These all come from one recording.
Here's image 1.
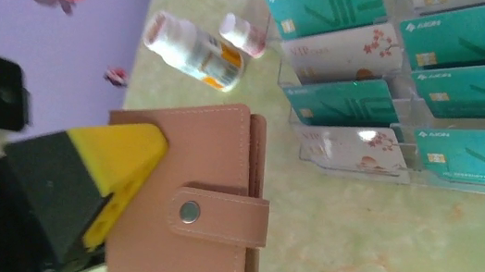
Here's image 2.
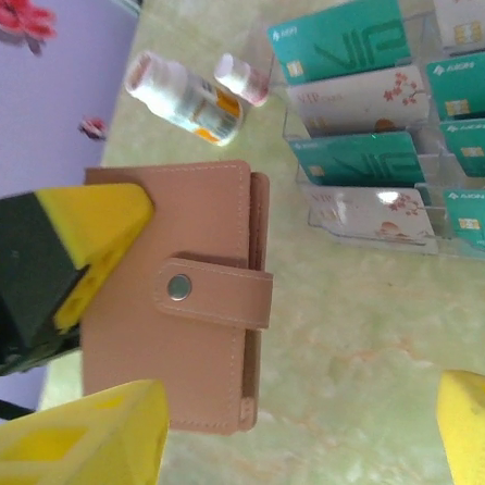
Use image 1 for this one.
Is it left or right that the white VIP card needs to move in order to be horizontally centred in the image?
Left
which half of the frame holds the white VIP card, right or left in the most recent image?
Right
